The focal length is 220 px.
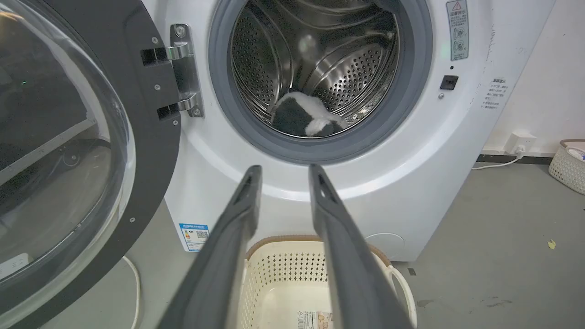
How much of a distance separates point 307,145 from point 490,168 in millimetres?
1014

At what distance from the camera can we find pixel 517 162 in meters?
1.007

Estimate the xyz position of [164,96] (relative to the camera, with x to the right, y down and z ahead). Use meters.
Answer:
(-0.172, -0.086, 0.306)

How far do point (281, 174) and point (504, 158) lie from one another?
1.151 m

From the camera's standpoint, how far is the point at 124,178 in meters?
0.241

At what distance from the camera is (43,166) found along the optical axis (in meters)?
0.248

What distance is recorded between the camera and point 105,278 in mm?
550

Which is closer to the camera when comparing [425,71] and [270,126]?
[425,71]

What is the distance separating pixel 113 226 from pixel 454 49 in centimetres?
49.3

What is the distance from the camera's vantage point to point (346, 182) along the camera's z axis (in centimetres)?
45.5

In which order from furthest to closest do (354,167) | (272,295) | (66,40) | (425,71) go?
(272,295)
(354,167)
(425,71)
(66,40)

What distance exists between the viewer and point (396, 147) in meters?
0.409

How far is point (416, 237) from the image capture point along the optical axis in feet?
1.695

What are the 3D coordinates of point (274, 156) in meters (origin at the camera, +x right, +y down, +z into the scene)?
(-0.027, -0.005, 0.431)

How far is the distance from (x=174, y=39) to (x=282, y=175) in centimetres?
29.2

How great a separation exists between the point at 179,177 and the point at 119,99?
0.719ft

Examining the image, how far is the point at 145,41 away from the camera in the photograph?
0.864ft

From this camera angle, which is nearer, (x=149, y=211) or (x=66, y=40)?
(x=66, y=40)

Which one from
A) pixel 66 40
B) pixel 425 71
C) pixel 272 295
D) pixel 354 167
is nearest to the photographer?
pixel 66 40

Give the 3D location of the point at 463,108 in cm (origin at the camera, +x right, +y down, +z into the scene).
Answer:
(28.3, -8.2, 34.9)

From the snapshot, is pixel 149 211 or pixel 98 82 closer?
pixel 98 82

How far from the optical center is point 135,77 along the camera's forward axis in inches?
10.46

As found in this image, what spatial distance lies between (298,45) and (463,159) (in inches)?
20.19
